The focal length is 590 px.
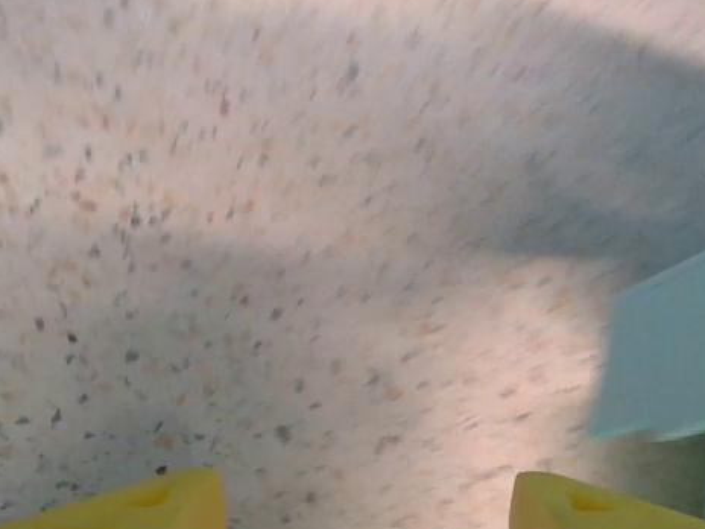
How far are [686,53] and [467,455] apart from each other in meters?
0.190

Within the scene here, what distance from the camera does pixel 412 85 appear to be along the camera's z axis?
183 millimetres

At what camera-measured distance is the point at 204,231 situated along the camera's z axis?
146mm

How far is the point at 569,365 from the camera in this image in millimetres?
172

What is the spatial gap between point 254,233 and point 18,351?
0.193 ft

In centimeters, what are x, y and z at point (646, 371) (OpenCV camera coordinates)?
(6.1, 2.2, 12.1)

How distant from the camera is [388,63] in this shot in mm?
182

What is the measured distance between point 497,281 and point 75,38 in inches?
5.11

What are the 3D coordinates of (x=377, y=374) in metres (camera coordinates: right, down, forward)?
(0.006, 0.028, 0.150)

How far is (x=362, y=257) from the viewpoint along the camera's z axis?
0.522 feet

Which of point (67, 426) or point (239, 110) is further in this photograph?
point (239, 110)

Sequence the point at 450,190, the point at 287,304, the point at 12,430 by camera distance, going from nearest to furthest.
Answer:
the point at 12,430 < the point at 287,304 < the point at 450,190

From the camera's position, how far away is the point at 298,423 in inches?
5.50

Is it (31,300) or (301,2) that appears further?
(301,2)

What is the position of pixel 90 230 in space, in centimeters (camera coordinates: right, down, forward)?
(-6.1, -0.8, 13.7)

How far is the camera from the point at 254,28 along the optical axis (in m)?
0.170

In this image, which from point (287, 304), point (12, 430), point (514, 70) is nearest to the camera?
point (12, 430)

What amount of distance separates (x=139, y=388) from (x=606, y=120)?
0.177 meters

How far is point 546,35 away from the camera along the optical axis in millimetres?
211

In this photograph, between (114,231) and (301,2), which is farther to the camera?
(301,2)

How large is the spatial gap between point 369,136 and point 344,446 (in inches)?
3.41

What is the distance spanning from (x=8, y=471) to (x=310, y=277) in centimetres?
7.8

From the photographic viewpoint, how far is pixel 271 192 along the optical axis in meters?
0.156
